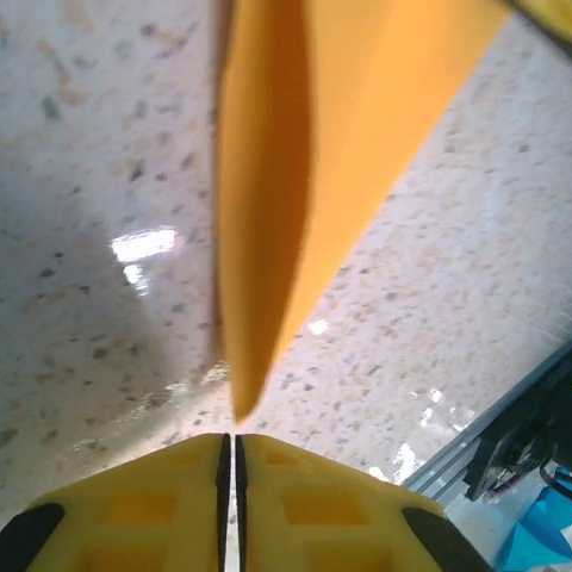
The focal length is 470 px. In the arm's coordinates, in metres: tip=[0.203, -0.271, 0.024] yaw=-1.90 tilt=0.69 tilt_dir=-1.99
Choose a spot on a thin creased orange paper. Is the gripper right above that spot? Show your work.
Thin creased orange paper: pixel (336, 86)
Spot straight below the gripper: (189, 412)
Error right in the image ≈ 0.033 m
Error up in the image ≈ 0.065 m
Image right, in the arm's axes = (cos(yaw), sin(yaw)) = (cos(-1.90), sin(-1.90)) = (-0.323, -0.946)
Image up, in the arm's axes = (-sin(yaw), cos(yaw)) = (0.946, -0.323)
Move = error right * image right + error up * image up = 0.033 * (-0.323, -0.946) + 0.065 * (0.946, -0.323) = (0.051, -0.052) m
Target = tip + move = (0.203, -0.271) + (0.051, -0.052) = (0.254, -0.323) m
Distance to move = sqrt(0.051^2 + (-0.052)^2) = 0.073 m
Lined up (within 0.02 m)? 0.073 >= 0.02, so no
